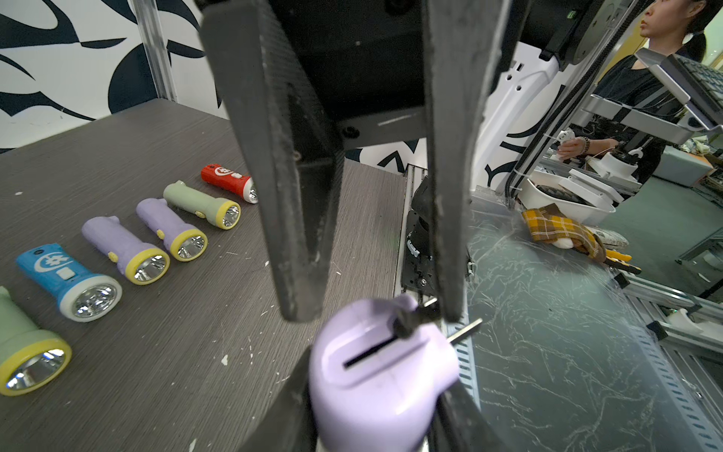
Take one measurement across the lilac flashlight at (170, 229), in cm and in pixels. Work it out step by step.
Physical size ≈ 12.5 cm
Endpoints: (139, 202), (200, 255)
Size in the image = √((200 − 139)² + (255 − 202)²) = 81 px
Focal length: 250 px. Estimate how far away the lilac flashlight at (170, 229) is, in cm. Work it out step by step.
Depth = focal length × physical size / size in the image = 250 × 12.5 / 81 = 38.6 cm
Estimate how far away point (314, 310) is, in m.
0.069
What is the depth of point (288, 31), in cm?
7.6
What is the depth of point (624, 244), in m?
0.640
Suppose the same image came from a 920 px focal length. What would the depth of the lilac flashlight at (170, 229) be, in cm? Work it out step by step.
Depth = focal length × physical size / size in the image = 920 × 12.5 / 81 = 142.0 cm
